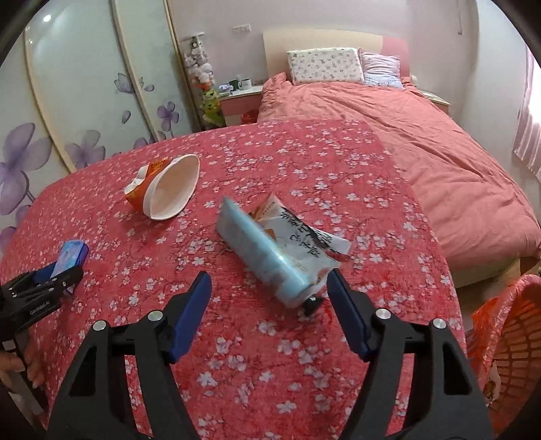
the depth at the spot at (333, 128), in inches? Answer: 12.1in.
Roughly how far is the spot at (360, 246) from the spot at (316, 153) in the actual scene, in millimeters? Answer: 147mm.
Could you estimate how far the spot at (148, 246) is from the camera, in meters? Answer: 0.185m.
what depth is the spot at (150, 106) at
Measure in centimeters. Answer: 124.8cm.
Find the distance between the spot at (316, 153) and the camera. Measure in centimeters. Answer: 25.6cm.
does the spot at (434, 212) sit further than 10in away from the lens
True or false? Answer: True.
